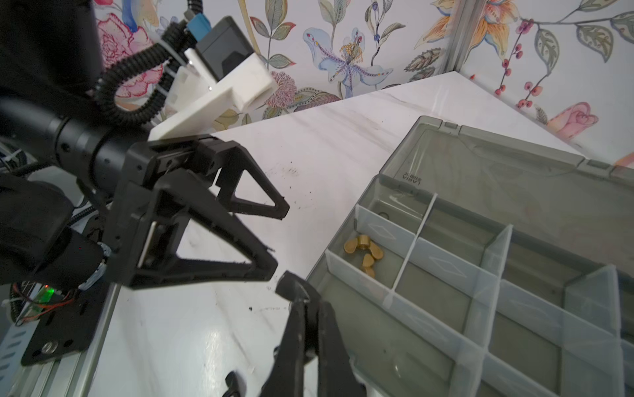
[request] Verify: the spot at pixel x=388, y=91 has smaller depth from the camera than the spot at pixel x=448, y=235.
[reply] No.
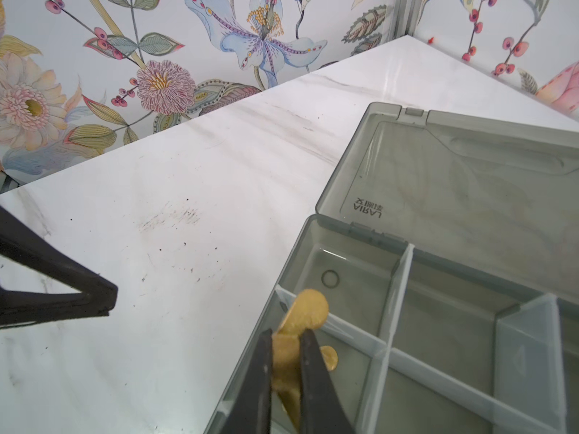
[request] Verify: the spot at pixel x=303, y=73 has smaller depth from the camera than the spot at pixel x=313, y=294.
[reply] No.
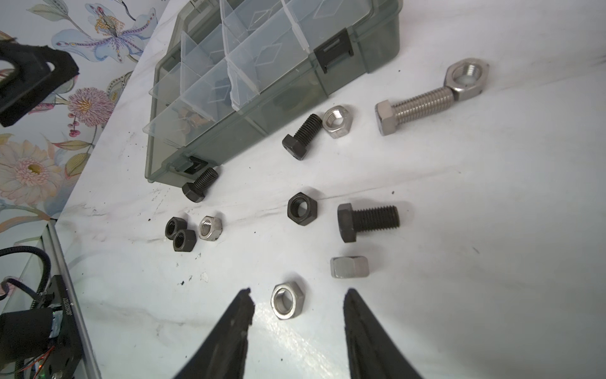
[request] Verify: the spot at pixel x=60, y=214 has smaller depth from the camera than the spot at pixel x=176, y=77.
[reply] No.
